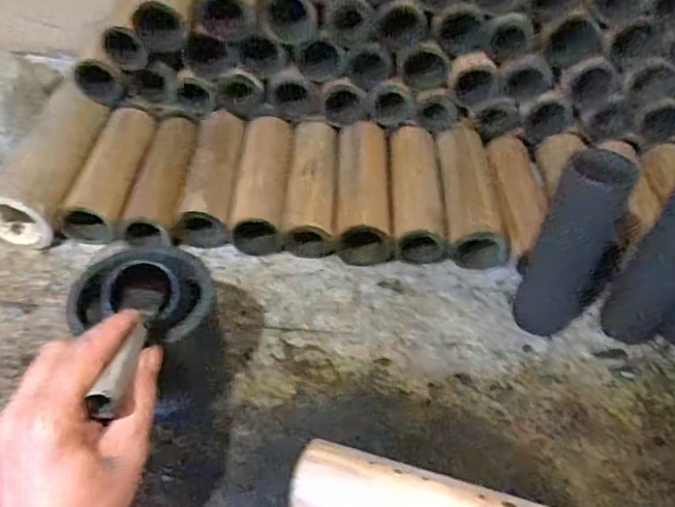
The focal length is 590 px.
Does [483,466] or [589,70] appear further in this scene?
[589,70]

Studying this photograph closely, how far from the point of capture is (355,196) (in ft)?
1.978

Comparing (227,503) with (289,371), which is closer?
(227,503)

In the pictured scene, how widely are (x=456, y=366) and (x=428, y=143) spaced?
27.2 centimetres

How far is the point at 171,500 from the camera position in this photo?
414 mm

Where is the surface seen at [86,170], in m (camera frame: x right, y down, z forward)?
(-0.259, -0.086, 0.605)

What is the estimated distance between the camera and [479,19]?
593 millimetres

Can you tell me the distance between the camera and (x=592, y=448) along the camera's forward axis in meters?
0.465

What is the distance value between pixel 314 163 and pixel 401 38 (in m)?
0.159

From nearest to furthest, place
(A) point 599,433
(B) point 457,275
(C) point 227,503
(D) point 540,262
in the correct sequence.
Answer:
(C) point 227,503 → (A) point 599,433 → (D) point 540,262 → (B) point 457,275

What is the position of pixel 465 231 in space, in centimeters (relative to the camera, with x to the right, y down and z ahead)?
(12.6, -2.2, 57.6)

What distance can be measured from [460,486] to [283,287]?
267 millimetres

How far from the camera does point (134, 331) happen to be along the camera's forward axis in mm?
357

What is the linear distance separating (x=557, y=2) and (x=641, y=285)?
28.6 centimetres

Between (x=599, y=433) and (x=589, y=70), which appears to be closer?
(x=599, y=433)

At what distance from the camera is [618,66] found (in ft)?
2.037

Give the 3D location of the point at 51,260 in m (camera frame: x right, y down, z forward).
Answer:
(-0.281, 0.007, 0.576)

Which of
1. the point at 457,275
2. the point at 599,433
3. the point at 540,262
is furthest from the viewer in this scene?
the point at 457,275

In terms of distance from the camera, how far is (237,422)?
0.465m

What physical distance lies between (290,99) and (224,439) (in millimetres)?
391

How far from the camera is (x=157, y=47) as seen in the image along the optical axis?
2.068 feet

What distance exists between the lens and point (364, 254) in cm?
57.3

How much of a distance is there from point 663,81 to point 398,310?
15.04 inches
